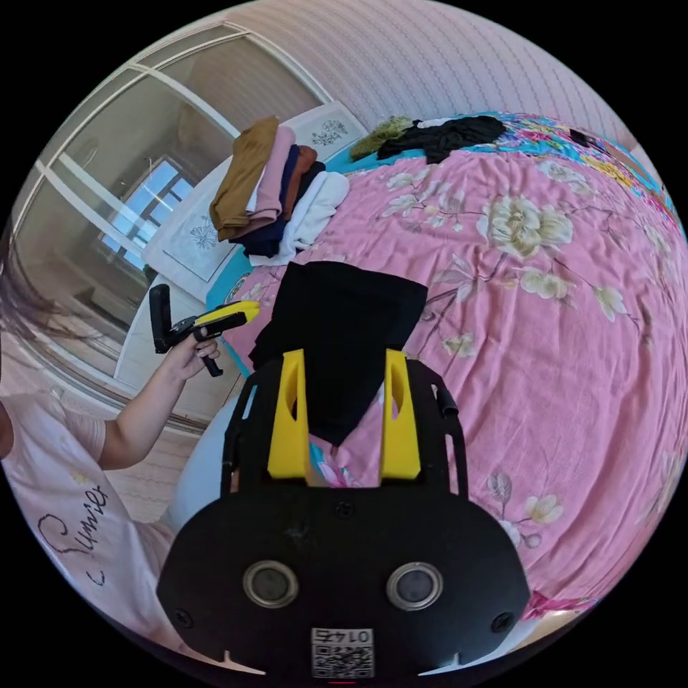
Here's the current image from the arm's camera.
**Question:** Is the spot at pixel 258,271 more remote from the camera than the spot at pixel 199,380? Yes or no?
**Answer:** no

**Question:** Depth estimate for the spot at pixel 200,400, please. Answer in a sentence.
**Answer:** It's 1.482 m away.

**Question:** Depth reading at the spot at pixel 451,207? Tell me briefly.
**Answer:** Looks like 0.332 m.

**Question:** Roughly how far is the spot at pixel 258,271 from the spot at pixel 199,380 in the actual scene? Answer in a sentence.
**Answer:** That's roughly 1.284 m.

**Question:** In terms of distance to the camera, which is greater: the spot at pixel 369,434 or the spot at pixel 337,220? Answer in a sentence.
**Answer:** My answer is the spot at pixel 337,220.

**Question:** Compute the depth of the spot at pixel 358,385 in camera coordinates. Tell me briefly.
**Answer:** 0.262 m or so.

